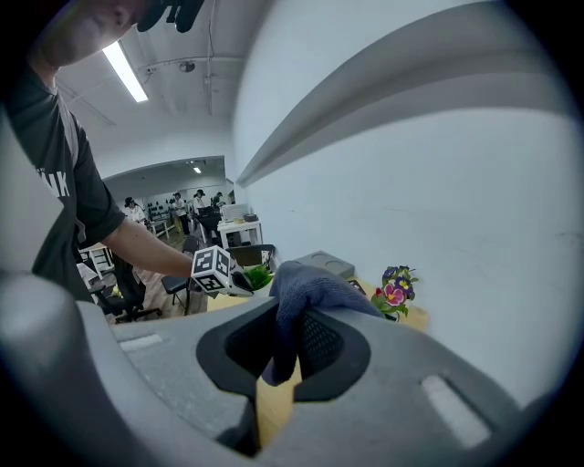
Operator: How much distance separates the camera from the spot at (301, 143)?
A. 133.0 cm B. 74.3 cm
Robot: B.
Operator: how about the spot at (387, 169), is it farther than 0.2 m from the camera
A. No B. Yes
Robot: B.
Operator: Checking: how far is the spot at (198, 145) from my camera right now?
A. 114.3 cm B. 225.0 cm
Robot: B.
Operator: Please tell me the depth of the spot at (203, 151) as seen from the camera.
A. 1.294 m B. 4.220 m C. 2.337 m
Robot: C.
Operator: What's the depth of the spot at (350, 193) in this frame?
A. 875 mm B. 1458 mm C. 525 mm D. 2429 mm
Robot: C.
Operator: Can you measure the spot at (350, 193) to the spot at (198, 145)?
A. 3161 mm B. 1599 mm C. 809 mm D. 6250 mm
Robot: A.
